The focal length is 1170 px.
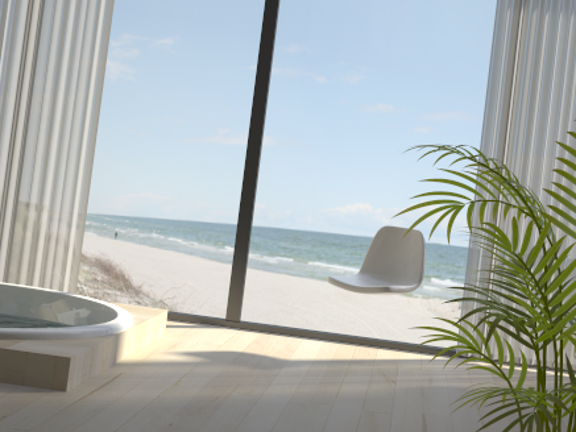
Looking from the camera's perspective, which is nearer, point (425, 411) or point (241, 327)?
point (425, 411)

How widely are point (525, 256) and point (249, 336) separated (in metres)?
1.53

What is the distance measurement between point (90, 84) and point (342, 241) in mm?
10518

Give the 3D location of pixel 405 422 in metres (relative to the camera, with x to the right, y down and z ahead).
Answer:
(0.45, 0.78, 4.51)

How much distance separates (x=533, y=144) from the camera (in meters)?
6.19

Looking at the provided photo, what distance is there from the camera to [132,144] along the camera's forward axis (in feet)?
53.8

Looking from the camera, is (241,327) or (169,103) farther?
(169,103)

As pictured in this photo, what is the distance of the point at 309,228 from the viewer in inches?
659

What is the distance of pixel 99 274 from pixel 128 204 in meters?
1.04

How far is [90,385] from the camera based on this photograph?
14.8ft

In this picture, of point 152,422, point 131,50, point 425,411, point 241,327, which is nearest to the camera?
point 152,422

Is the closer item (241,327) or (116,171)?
(241,327)

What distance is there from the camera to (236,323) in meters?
6.48

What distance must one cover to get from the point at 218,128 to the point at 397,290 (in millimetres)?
11096

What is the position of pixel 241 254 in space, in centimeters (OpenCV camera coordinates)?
(-25, 21, 648)

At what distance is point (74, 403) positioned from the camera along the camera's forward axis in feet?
13.7

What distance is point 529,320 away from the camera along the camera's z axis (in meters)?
2.41

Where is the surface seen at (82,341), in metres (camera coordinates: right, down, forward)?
(-0.81, 0.49, 4.72)

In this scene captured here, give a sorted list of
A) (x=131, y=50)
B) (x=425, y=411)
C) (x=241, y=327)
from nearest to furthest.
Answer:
(x=425, y=411), (x=241, y=327), (x=131, y=50)

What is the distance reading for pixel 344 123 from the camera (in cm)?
1666

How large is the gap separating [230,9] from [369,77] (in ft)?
7.27

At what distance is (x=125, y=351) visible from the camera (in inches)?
204

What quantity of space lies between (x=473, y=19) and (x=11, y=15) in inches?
428
